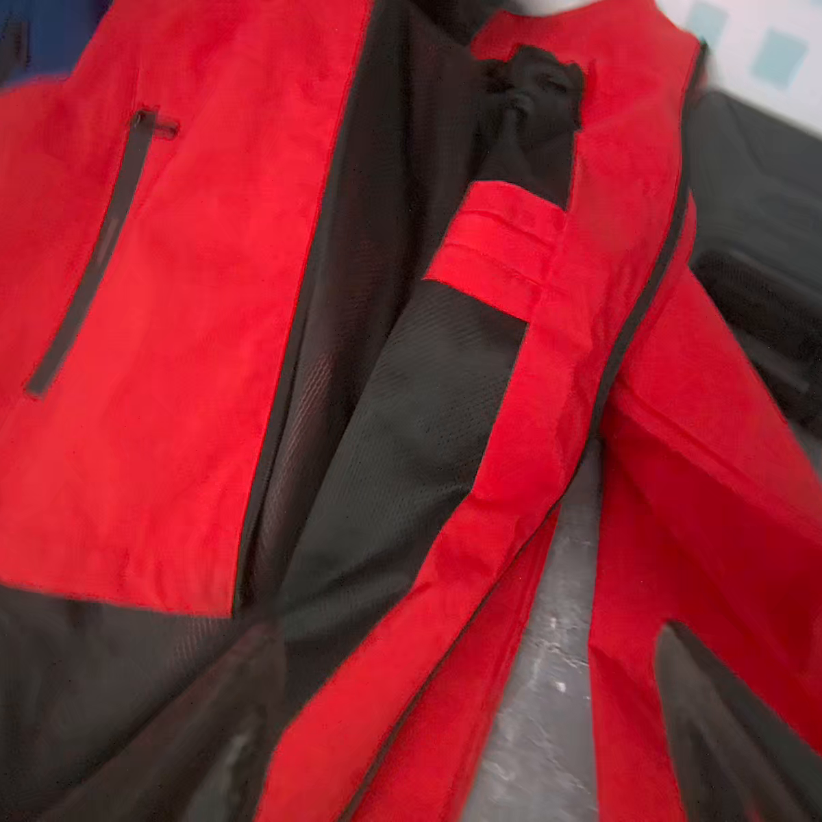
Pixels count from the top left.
- vertical gripper-frame offset to the black zipper at x=145, y=127?
Options: up: 0.101 meters | down: 0.101 meters
- up: 0.101 meters
- In order to align with the black zipper at x=145, y=127, should the arm translate left or right?
Options: left | right
- left
- How much further along its pointing direction must the tool tip go to reach the level of the black zipper at x=145, y=127?
Options: 1.250 meters | 0.584 meters | 0.273 meters | 0.127 meters
- 0.273 meters
